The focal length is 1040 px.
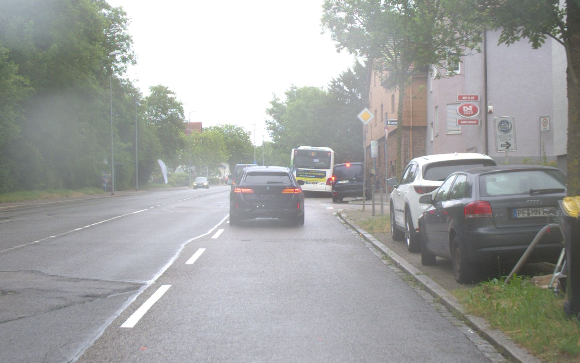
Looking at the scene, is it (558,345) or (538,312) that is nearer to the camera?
(558,345)

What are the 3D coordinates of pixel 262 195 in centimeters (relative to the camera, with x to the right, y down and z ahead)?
(-63, 43, 2500)

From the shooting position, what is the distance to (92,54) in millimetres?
60529

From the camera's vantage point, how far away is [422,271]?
14132 millimetres

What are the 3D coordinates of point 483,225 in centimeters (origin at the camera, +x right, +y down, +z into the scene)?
(235, 57, 1242)

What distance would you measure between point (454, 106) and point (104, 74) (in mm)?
23142

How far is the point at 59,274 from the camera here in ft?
44.2

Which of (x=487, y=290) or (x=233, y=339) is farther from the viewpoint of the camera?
(x=487, y=290)

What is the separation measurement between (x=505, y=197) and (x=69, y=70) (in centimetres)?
5071

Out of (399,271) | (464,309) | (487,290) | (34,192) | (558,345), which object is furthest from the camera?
(34,192)

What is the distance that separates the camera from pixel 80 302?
10.7m

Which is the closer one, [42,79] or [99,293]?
[99,293]

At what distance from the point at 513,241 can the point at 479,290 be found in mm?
1080

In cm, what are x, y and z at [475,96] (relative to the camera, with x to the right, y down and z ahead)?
(807, -348, 4453)

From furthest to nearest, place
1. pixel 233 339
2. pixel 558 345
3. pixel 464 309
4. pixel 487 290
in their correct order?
pixel 487 290 > pixel 464 309 > pixel 233 339 > pixel 558 345

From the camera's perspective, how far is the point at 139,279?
1319 cm

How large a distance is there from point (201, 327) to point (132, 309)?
1.18 metres

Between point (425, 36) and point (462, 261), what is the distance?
11.6 metres

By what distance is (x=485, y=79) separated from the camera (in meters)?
45.5

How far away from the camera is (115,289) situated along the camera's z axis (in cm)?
1216

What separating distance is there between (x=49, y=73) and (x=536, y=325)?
49.3m

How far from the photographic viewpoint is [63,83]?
5975 centimetres

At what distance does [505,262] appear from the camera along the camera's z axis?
12.5m
